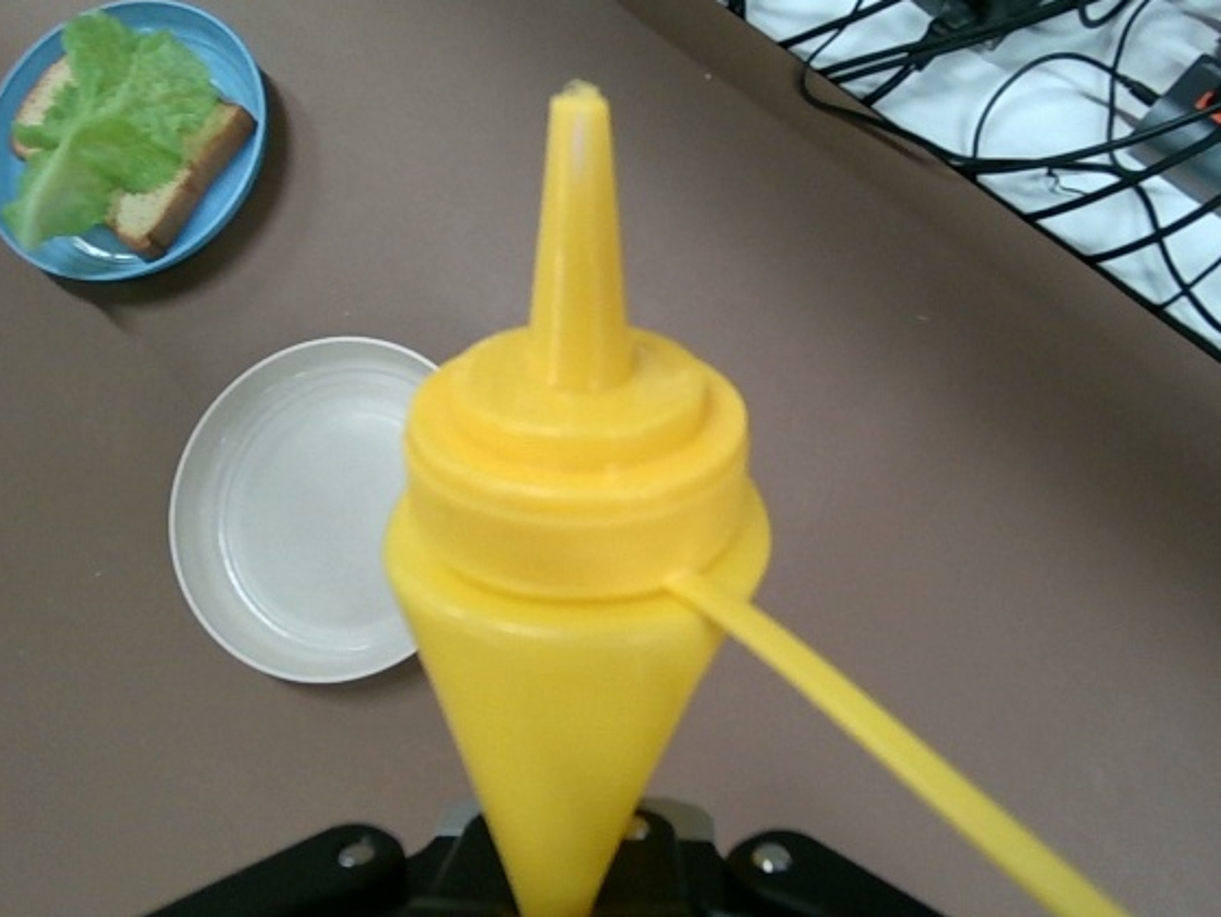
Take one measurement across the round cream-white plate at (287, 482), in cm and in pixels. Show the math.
Physical size ≈ 19.3 cm
Edge pixels: (286, 676), (307, 344)
Apparent size = sqrt((307 - 286)^2 + (676 - 344)^2) = 333 px
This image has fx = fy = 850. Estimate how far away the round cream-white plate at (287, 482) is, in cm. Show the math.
Depth = focal length * physical size / apparent size = 850 * 19.3 / 333 = 49.3 cm
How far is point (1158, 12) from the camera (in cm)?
49.8
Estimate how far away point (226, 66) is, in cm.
54.6
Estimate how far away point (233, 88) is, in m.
0.544
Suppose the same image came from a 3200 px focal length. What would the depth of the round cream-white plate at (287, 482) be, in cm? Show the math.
Depth = focal length * physical size / apparent size = 3200 * 19.3 / 333 = 185.5 cm
